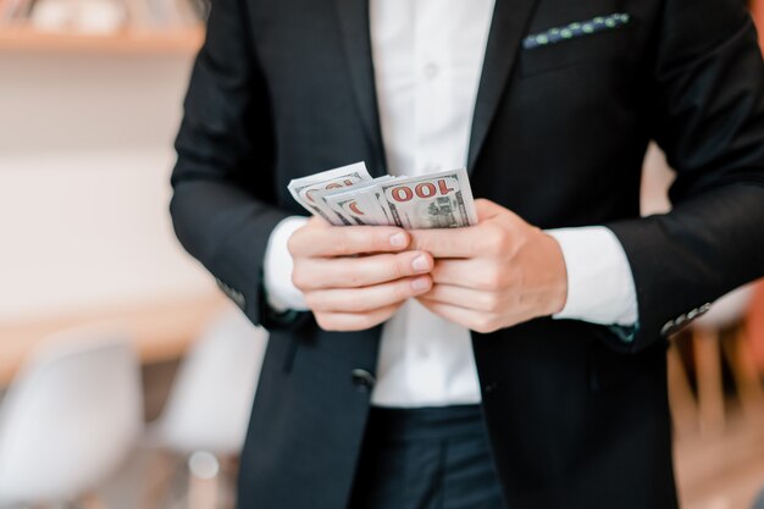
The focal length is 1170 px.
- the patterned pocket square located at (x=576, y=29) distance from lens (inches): 37.4
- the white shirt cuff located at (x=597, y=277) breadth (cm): 8.1
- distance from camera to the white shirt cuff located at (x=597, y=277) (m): 0.924
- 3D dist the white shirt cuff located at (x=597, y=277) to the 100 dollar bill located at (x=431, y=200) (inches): 6.4
